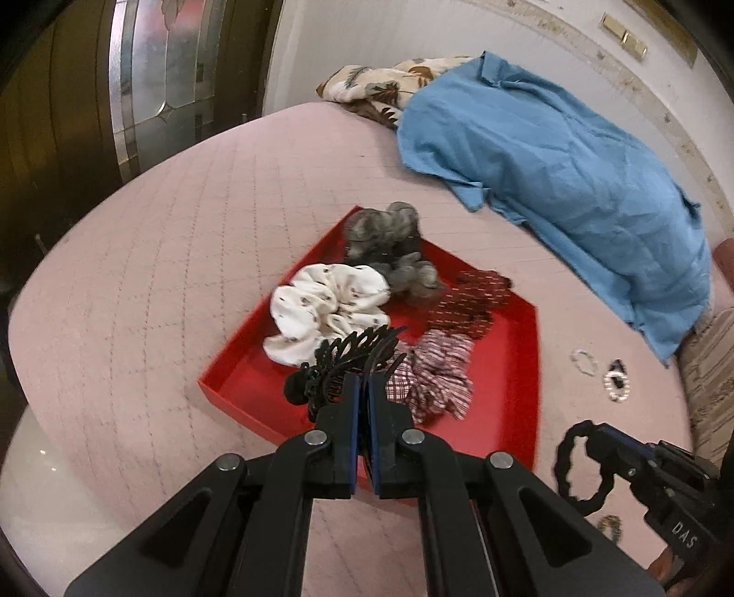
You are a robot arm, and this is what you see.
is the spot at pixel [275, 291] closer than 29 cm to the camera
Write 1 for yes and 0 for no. 1
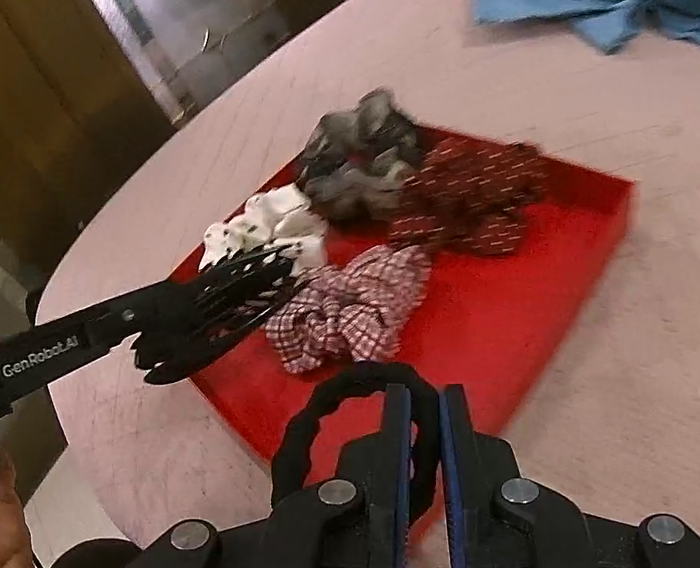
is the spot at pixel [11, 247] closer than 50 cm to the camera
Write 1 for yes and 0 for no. 0
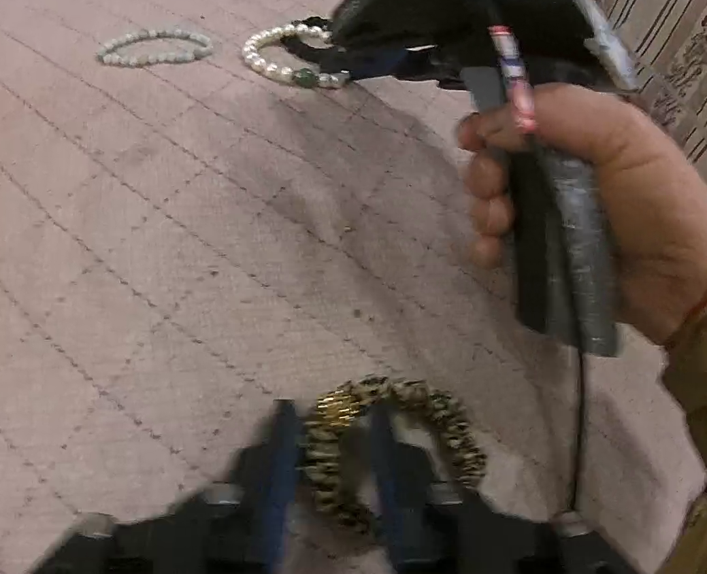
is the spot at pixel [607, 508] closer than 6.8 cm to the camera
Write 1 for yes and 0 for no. 0
